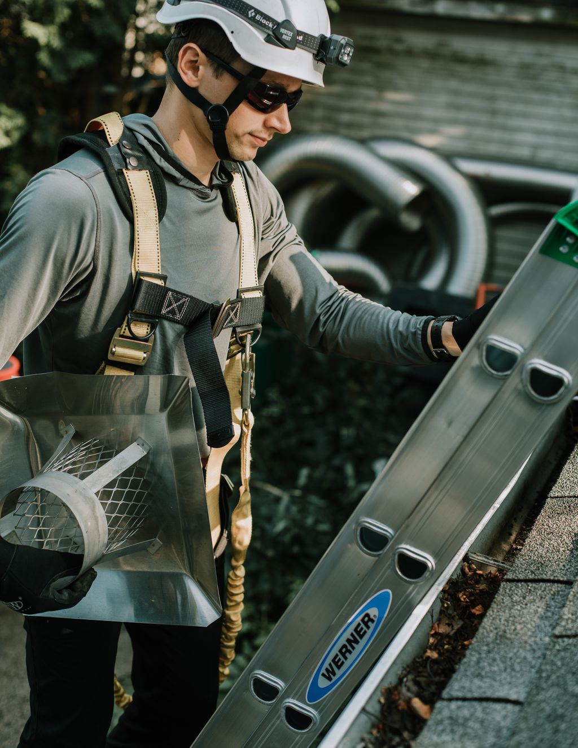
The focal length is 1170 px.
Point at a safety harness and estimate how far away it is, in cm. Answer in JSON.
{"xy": [197, 332], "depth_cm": 173.5}
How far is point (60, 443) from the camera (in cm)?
167.1
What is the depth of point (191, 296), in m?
1.718
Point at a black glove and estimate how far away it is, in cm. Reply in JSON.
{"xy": [471, 324], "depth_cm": 173.4}
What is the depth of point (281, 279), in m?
1.945
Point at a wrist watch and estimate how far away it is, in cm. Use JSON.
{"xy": [437, 338], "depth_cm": 179.7}
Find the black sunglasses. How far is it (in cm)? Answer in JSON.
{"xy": [262, 90], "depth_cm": 171.3}
